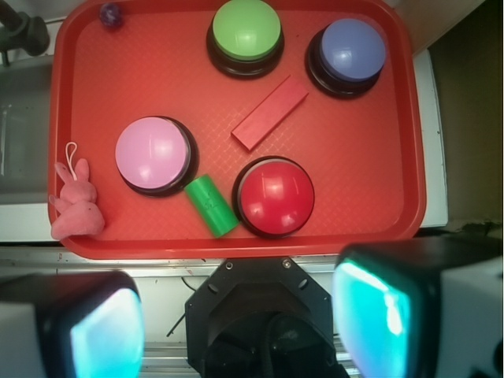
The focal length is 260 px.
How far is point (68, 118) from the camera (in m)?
0.285
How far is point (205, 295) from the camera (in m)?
0.264
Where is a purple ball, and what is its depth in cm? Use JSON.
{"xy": [110, 13], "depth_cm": 28.0}
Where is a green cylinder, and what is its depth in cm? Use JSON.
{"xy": [211, 205], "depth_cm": 26.0}
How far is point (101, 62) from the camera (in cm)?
29.1
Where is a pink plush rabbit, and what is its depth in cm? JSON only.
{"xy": [75, 202], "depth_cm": 25.6}
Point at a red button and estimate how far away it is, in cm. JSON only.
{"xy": [276, 196], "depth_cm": 25.0}
